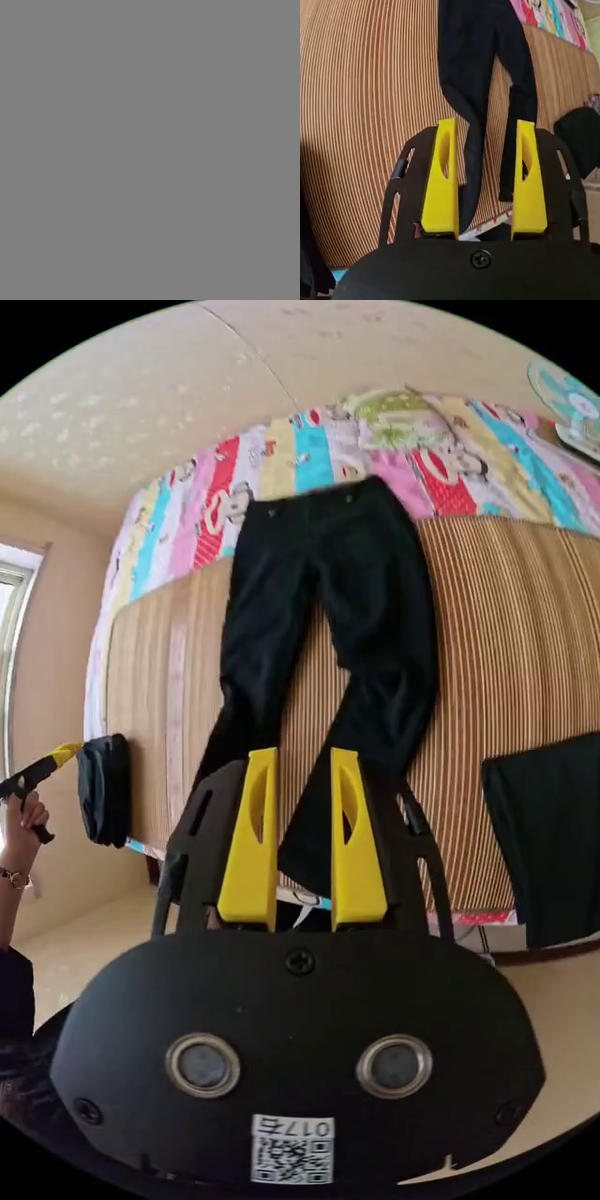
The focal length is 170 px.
Operator: How far into the scene is the point at (469, 137), counting from the camera? (in centimeters) A rough figure will do. Answer in a sentence.
Robot: That's 59 centimeters.
Operator: How far into the scene is the point at (475, 117), counting from the camera? (in centimeters) A rough figure will do. Answer in a sentence.
Robot: That's 58 centimeters.
Operator: How far into the scene is the point at (509, 178), counting from the camera? (in centimeters) A rough figure will do. Answer in a sentence.
Robot: That's 65 centimeters.
Operator: How far into the scene is the point at (469, 172), counting from the camera? (in centimeters) A rough figure will do. Answer in a sentence.
Robot: That's 58 centimeters.
Operator: How far into the scene is the point at (375, 236), counting from the camera? (in centimeters) A rough figure will do. Answer in a sentence.
Robot: That's 51 centimeters.
